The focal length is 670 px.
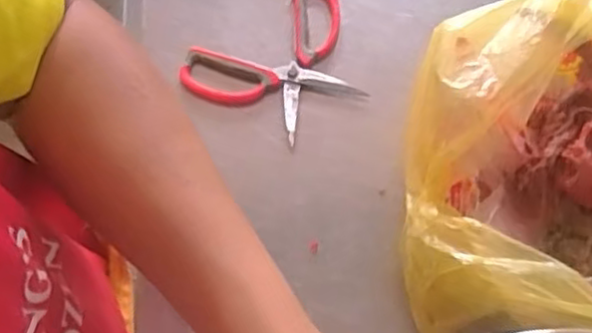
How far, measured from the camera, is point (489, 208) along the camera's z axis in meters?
0.433

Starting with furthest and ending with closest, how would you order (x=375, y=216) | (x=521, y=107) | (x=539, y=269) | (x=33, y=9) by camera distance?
(x=375, y=216) > (x=521, y=107) > (x=539, y=269) > (x=33, y=9)

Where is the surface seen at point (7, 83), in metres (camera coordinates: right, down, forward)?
(-0.131, -0.038, 0.294)

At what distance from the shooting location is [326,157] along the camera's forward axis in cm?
52.2

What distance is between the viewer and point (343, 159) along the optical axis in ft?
1.712

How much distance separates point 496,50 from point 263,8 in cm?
21.6

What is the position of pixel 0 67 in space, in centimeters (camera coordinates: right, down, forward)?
(-12.9, -4.3, 28.3)

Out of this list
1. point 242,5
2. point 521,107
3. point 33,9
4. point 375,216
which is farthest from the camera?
point 242,5

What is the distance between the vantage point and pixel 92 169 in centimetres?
30.5

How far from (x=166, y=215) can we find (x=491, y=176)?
0.236 m

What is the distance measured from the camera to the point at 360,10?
569mm

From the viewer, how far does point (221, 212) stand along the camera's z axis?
0.954 ft

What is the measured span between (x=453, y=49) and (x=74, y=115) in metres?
0.246

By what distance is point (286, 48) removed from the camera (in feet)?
1.819

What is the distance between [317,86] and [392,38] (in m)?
0.077

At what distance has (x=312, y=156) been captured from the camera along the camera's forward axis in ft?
1.714

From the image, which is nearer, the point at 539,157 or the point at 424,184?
the point at 539,157

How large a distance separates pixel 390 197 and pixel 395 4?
0.560 ft

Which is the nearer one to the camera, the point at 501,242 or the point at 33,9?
the point at 33,9

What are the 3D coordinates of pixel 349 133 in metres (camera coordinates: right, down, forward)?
(0.041, -0.026, 0.528)

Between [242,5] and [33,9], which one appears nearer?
[33,9]

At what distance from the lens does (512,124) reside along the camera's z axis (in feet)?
1.400

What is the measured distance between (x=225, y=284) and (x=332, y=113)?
28.3cm
